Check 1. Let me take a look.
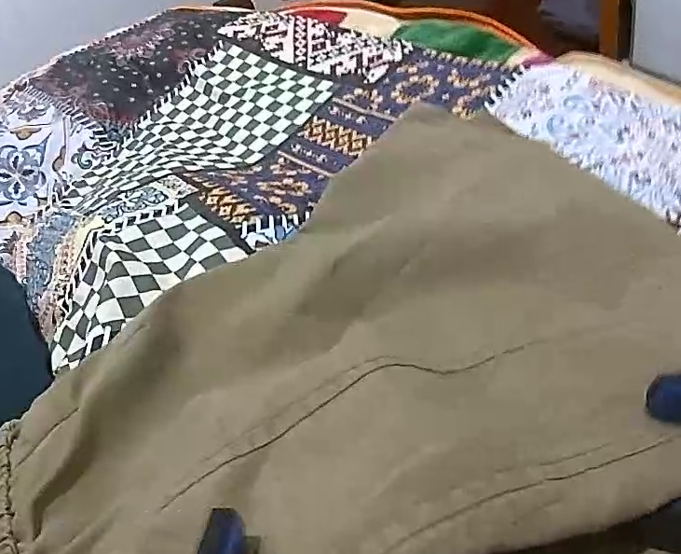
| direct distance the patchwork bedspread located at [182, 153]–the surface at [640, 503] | 19 in. |
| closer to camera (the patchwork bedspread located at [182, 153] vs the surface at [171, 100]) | The patchwork bedspread located at [182, 153]. |
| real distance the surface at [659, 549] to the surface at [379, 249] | 6 in. |
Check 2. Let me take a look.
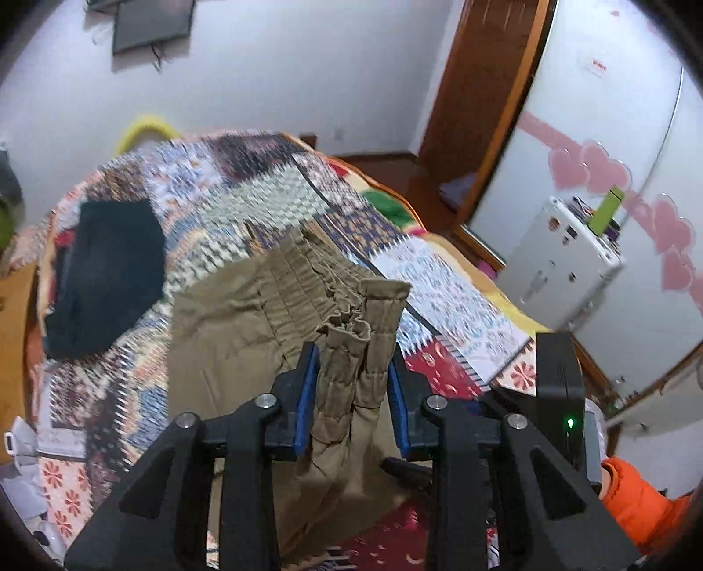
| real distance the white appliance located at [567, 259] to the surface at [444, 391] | 31 in. |
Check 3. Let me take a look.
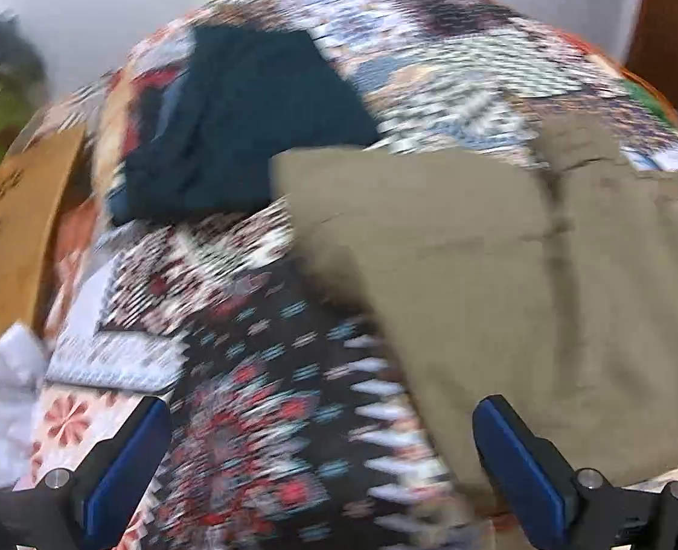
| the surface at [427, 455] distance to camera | 4 in. |
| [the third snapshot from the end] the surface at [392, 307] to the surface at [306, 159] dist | 12 in. |
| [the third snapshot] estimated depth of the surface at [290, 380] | 6 in. |
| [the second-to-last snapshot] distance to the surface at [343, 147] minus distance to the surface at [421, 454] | 71 in. |
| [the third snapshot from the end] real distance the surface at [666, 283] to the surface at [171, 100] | 22 in. |
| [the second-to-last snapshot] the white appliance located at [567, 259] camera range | 28 in. |
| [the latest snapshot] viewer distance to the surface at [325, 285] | 7 in. |
